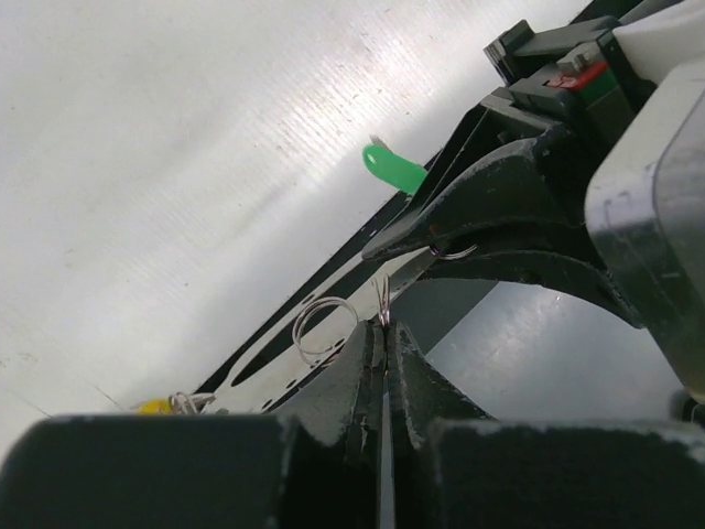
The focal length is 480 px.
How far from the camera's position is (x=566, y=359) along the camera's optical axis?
0.461m

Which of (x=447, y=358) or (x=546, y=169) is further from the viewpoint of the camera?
(x=447, y=358)

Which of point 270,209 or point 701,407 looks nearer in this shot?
point 270,209

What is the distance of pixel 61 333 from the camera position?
39.0cm

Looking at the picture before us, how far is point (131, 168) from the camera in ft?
1.228

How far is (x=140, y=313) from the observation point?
0.396m

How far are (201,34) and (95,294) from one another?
0.703 feet

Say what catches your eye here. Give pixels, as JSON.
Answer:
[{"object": "green tag", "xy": [393, 168]}, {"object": "keyring", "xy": [381, 298]}, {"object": "yellow tag", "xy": [152, 405]}]

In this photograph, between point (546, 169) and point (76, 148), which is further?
point (76, 148)

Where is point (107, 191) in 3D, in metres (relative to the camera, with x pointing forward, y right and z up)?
(0.375, -0.184, 0.055)

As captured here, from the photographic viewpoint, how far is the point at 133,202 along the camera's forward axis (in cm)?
37.9

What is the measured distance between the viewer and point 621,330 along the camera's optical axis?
465 mm

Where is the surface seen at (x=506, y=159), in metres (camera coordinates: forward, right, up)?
(0.113, 0.037, 0.026)

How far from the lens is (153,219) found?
38.3 centimetres

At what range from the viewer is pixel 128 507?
31mm

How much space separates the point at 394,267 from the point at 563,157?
0.090m

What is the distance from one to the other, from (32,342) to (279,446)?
1.420ft

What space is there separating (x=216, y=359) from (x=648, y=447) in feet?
1.341
